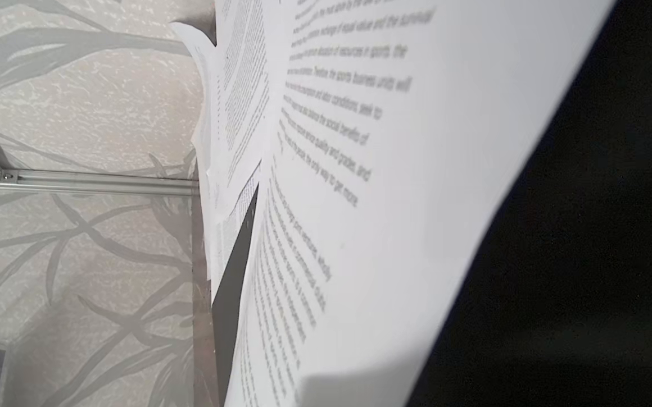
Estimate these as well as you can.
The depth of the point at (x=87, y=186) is 81.3cm.
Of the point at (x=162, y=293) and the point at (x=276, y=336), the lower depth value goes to the point at (x=276, y=336).
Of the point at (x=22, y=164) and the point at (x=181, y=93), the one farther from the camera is the point at (x=22, y=164).
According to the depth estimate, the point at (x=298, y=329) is 11.0cm from the camera.
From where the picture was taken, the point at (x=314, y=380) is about 9.6cm away.
